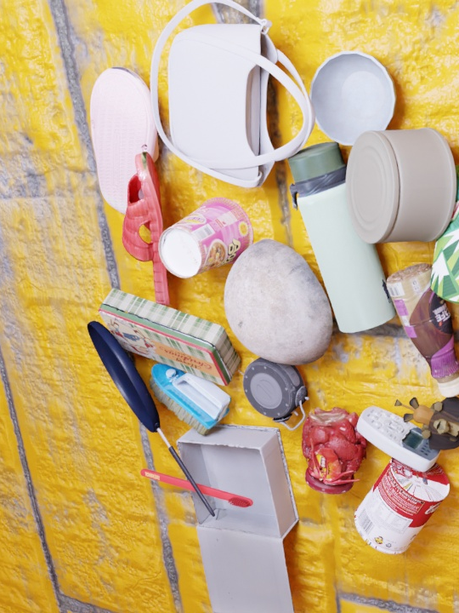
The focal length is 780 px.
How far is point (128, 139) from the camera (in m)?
1.067
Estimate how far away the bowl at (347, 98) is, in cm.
91.1
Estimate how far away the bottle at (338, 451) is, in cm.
107.7
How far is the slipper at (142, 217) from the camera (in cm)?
108.3
